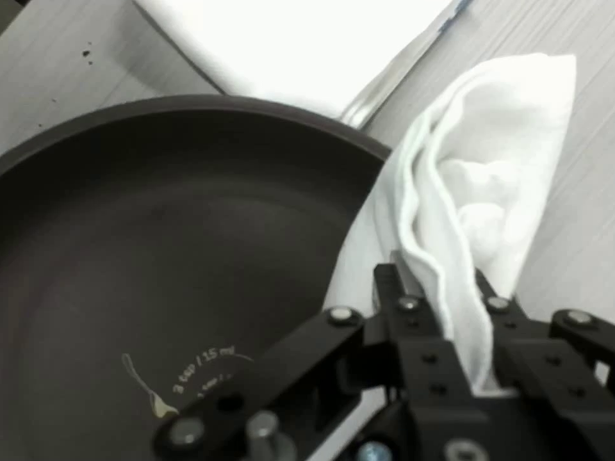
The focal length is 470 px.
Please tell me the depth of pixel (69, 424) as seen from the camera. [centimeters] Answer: 28.0
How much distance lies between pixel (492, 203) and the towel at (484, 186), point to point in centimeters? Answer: 0.7
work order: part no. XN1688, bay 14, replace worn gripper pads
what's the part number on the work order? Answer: the part number is XN1688.
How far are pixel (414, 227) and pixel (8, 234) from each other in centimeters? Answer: 20.9
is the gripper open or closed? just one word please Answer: closed
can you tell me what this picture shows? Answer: a black gripper is holding a white cloth next to a dark round pan on a light grey surface, with another white item lying behind it.
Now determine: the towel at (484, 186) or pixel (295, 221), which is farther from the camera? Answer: pixel (295, 221)
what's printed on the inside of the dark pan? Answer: it has light-coloured markings with a little spoon drawing and text that includes 15 ml.
